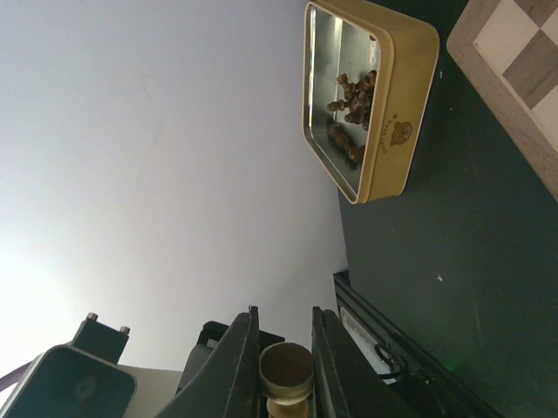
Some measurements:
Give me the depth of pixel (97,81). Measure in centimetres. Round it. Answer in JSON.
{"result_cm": 55}

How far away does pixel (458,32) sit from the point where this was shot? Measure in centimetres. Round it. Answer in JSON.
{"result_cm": 23}

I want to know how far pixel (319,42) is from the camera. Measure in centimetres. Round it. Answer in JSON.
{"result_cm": 44}

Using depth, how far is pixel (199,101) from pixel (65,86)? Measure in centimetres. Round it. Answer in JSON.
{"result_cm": 21}

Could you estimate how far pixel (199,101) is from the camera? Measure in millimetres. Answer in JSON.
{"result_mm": 584}

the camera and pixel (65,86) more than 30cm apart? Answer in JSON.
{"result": true}

